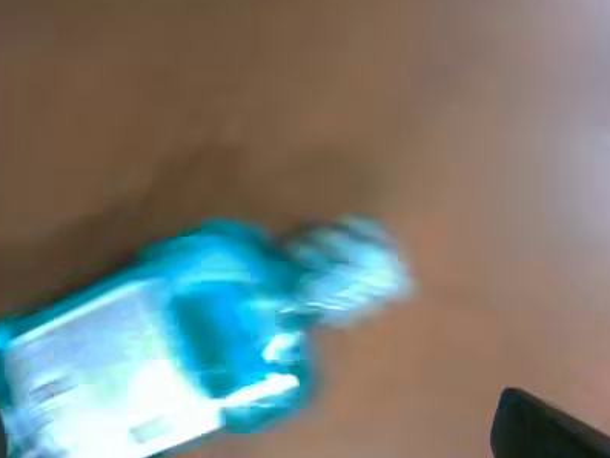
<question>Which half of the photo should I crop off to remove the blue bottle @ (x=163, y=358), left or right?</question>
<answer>left</answer>
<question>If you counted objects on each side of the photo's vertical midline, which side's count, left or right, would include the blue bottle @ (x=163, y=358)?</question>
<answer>left</answer>
